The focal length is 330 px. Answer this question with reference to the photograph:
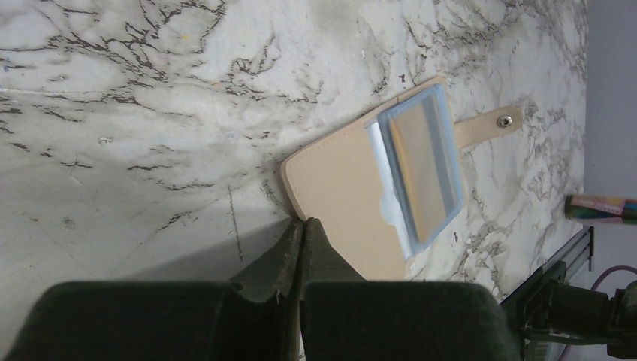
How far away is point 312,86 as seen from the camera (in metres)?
0.156

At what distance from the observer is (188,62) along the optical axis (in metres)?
0.117

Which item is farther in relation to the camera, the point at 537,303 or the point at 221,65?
the point at 537,303

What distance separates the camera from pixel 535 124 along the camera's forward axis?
394mm

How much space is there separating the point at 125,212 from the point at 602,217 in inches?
24.26

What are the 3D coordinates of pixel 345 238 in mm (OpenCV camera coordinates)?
(12, 28, 167)

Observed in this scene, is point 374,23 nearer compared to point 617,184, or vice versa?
point 374,23

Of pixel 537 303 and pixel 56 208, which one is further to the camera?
pixel 537 303

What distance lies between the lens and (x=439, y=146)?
0.227 m

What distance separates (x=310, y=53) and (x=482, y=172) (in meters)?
0.213

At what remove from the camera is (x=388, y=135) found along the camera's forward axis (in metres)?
0.188

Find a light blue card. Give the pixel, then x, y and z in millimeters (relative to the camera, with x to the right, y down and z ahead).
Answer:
(421,161), at (65, -15, 211)

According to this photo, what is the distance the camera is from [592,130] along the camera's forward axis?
608 millimetres

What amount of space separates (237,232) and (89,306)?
0.335ft

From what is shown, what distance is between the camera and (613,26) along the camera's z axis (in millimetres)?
578

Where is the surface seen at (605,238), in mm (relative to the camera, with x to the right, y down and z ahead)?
(553, 104, 628)

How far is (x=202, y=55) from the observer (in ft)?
0.395

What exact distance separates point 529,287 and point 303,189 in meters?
0.394
